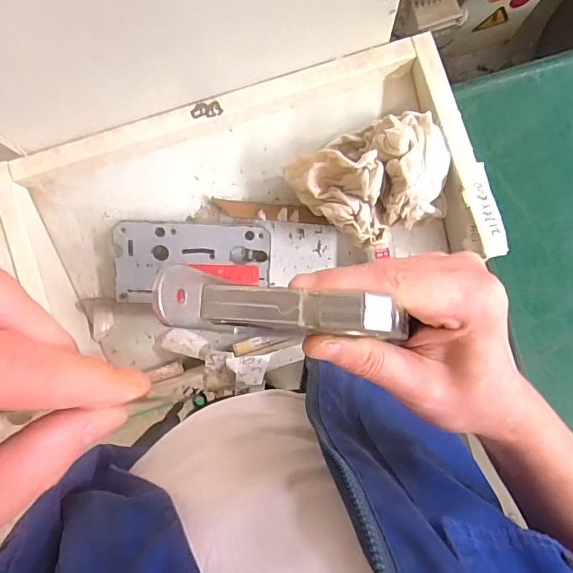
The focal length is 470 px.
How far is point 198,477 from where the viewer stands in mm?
292

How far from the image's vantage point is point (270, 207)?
1.461ft

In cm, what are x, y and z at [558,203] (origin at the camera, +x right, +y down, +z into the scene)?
(38.3, -11.7, 65.4)

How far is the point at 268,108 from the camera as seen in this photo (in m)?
0.42

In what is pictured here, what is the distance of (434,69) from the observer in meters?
0.40

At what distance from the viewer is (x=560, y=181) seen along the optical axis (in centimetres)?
65.4

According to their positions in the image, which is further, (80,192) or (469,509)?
(80,192)

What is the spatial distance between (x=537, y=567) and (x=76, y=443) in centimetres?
20.0

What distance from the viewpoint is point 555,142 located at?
0.66 metres

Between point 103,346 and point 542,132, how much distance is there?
2.087 ft

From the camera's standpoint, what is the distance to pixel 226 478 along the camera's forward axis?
0.938ft

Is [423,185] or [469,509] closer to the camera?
[469,509]

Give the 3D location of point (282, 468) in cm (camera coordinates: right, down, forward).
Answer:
(-0.2, 11.1, 28.6)

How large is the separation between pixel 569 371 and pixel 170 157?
23.66 inches

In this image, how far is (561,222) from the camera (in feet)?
2.15

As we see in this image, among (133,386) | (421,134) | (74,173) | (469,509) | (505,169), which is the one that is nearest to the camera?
(133,386)

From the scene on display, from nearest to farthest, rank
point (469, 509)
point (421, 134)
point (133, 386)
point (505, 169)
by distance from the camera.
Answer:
point (133, 386)
point (469, 509)
point (421, 134)
point (505, 169)

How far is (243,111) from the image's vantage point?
42.1 centimetres

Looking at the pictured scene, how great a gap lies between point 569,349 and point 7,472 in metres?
0.70

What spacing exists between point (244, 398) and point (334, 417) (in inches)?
5.32

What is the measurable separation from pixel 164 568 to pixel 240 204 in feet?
1.02

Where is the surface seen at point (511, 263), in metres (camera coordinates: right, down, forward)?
(0.318, -0.032, 0.657)

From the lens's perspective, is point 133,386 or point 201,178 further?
point 201,178
